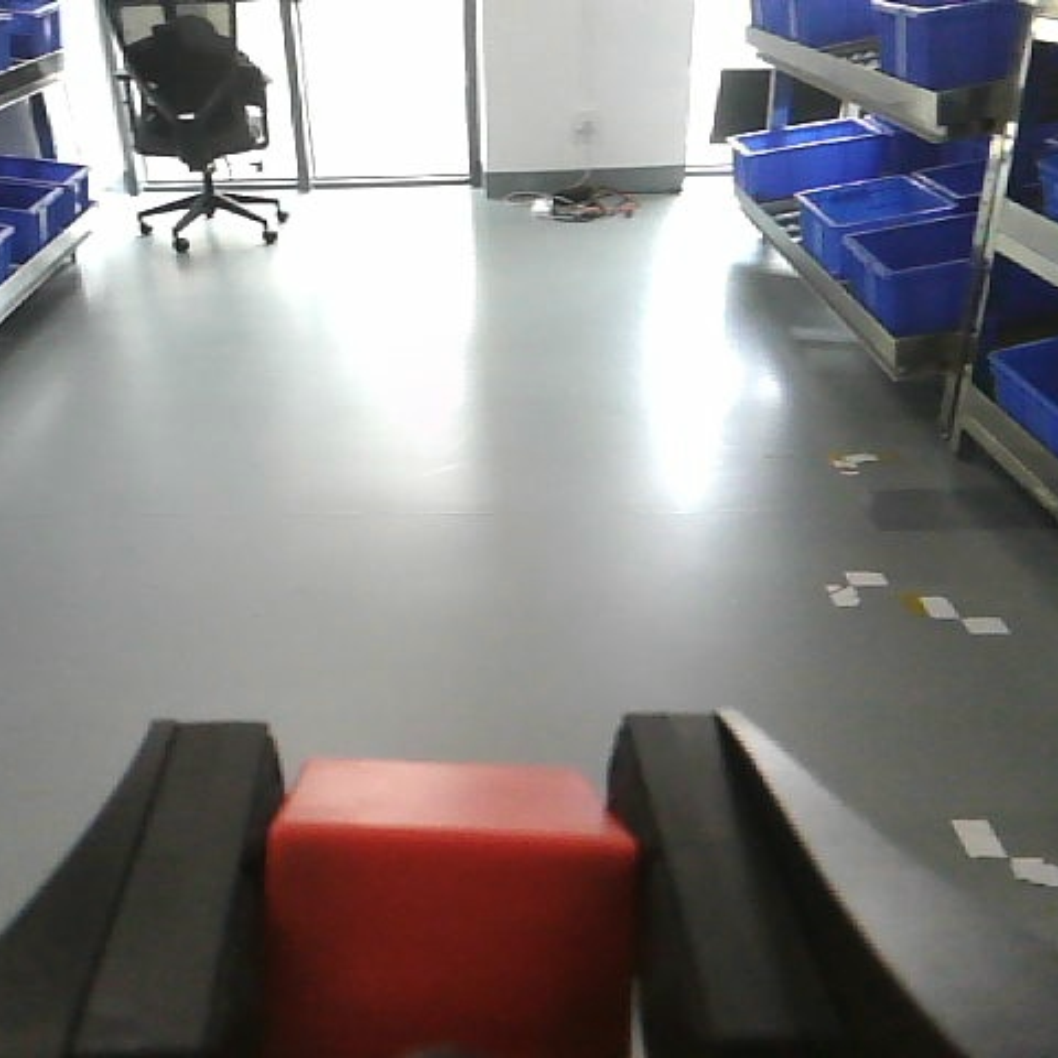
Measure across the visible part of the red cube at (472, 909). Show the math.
Real size: about 3.1 cm
Endpoints: (267, 909), (633, 909)
Size in pixels = 633 - 267 = 366 px
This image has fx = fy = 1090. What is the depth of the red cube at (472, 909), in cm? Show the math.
Depth = focal length * real size / size in pixels = 1090 * 3.1 / 366 = 9.2 cm
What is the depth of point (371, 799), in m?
0.097
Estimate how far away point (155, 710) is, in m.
1.754
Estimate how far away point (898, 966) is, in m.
0.072
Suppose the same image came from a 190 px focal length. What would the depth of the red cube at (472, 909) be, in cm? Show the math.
Depth = focal length * real size / size in pixels = 190 * 3.1 / 366 = 1.6 cm
